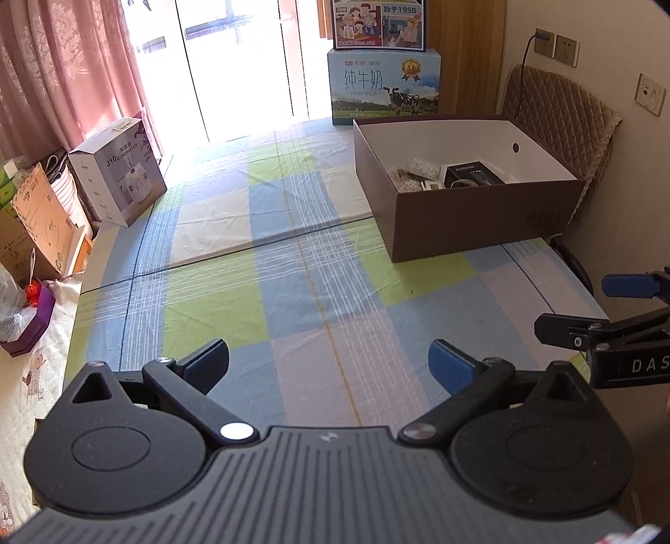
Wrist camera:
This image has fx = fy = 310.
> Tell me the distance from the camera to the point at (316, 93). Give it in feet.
5.6 feet
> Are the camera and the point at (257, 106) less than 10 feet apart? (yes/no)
yes
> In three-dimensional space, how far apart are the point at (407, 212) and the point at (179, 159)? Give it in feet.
2.1 feet
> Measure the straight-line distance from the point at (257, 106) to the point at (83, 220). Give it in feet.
4.0 feet
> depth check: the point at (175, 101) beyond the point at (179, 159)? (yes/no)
yes
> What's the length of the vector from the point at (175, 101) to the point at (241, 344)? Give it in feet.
5.5 feet
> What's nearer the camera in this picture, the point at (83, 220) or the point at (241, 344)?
the point at (241, 344)
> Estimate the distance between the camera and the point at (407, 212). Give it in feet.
1.2 feet
